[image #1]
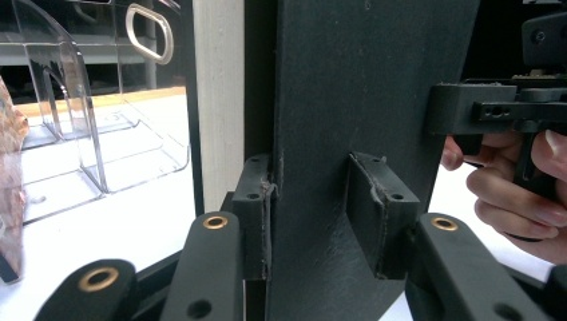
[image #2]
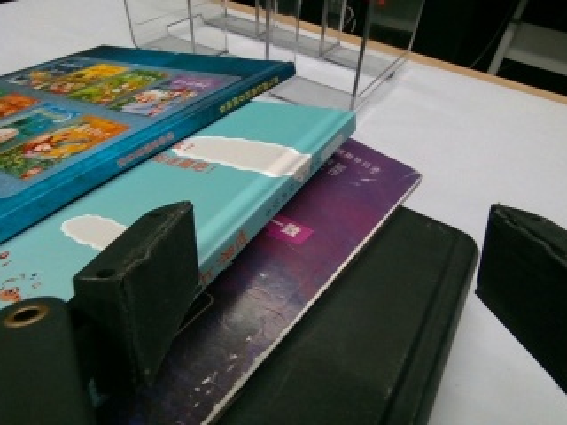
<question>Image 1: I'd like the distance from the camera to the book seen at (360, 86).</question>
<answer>11.0 cm</answer>
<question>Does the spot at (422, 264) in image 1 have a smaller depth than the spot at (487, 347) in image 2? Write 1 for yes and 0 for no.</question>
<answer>1</answer>
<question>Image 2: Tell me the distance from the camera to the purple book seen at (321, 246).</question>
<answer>15.4 cm</answer>
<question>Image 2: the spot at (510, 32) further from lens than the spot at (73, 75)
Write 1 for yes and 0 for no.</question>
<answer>1</answer>
